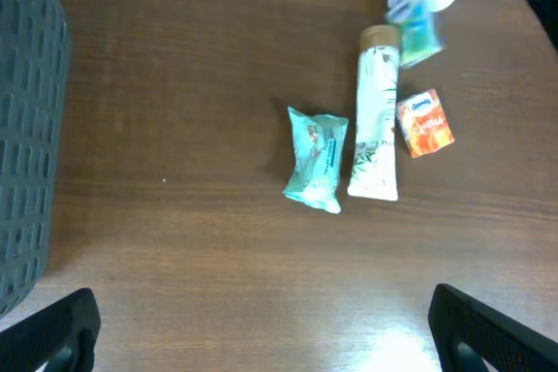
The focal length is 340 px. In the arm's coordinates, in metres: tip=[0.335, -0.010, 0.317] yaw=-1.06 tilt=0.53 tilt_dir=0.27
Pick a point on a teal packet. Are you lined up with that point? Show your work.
Teal packet: pixel (319, 130)
Going straight down, the gripper lands at: (230, 228)
Gap right in the image ≈ 0.099 m
Gap up in the image ≈ 0.115 m
Image right, in the arm's axes = (cos(yaw), sin(yaw)) = (cos(-1.06), sin(-1.06)) = (0.489, -0.872)
Image up, in the arm's axes = (-sin(yaw), cos(yaw)) = (0.872, 0.489)
Move = gap right × image right + gap up × image up = 0.099 × (0.489, -0.872) + 0.115 × (0.872, 0.489) = (0.149, -0.030) m
Target = tip + move = (0.335, -0.010) + (0.149, -0.030) = (0.484, -0.040) m
Distance to move = √(0.149² + (-0.030)²) = 0.152 m
Lined up (within 0.02 m)? 0.152 ≥ 0.02, so no
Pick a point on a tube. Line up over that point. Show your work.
Tube: pixel (372, 185)
Going straight down, the gripper lands at: (230, 228)
Gap right in the image ≈ 0.166 m
Gap up in the image ≈ 0.053 m
Image right, in the arm's axes = (cos(yaw), sin(yaw)) = (cos(-1.06), sin(-1.06)) = (0.489, -0.872)
Image up, in the arm's axes = (-sin(yaw), cos(yaw)) = (0.872, 0.489)
Move = gap right × image right + gap up × image up = 0.166 × (0.489, -0.872) + 0.053 × (0.872, 0.489) = (0.127, -0.119) m
Target = tip + move = (0.335, -0.010) + (0.127, -0.119) = (0.462, -0.129) m
Distance to move = √(0.127² + (-0.119)²) = 0.174 m
Already lined up (within 0.02 m)? 0.174 ≥ 0.02, so no
